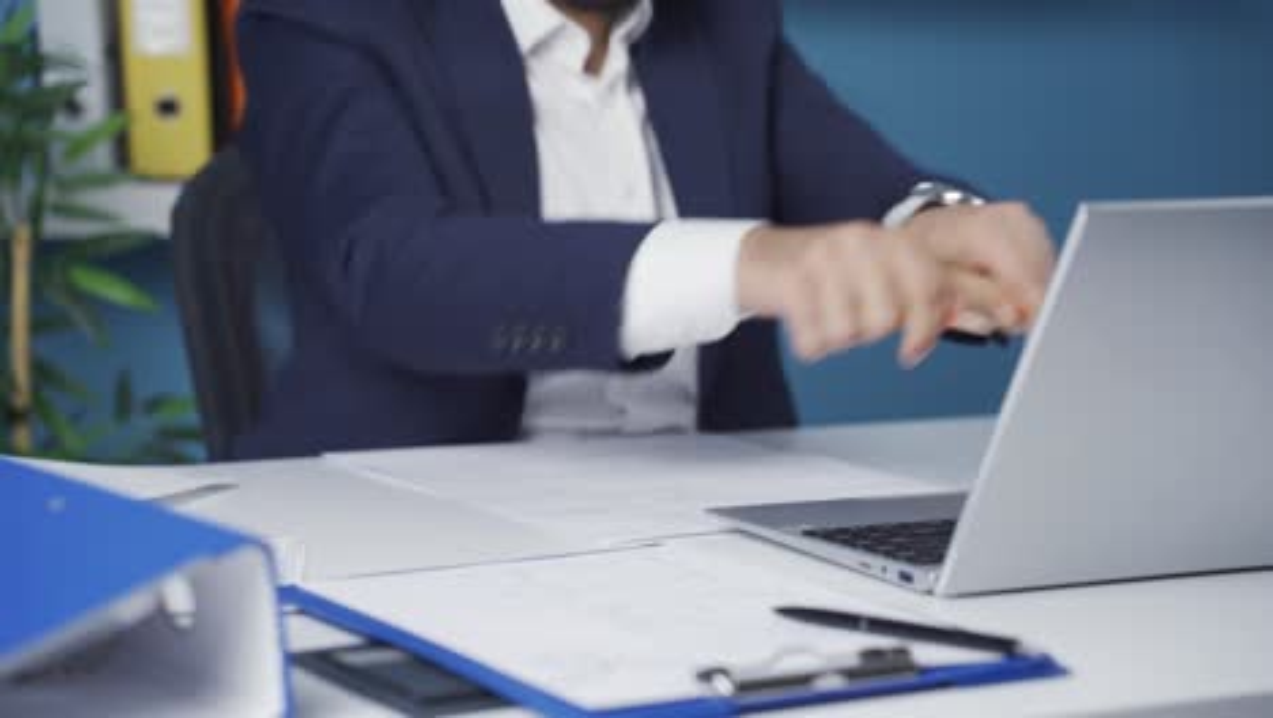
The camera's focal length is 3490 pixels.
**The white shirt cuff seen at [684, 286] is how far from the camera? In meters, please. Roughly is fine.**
1.9

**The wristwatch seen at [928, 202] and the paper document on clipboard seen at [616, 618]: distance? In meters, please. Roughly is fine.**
0.7

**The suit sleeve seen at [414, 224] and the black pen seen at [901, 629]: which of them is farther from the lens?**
suit sleeve

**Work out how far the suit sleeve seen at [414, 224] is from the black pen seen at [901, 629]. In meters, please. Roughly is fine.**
0.5

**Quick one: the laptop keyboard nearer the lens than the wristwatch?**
Yes

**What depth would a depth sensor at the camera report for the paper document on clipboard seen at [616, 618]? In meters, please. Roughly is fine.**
1.6

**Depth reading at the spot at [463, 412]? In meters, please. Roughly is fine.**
2.2

